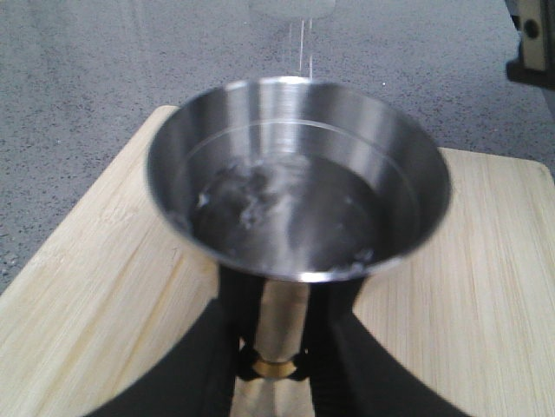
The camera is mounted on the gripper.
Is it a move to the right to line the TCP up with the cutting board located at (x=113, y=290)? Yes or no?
No
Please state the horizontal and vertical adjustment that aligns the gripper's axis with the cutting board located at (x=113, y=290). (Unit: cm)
7.6 left / 4.3 down
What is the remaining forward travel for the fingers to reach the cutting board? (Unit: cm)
7.7
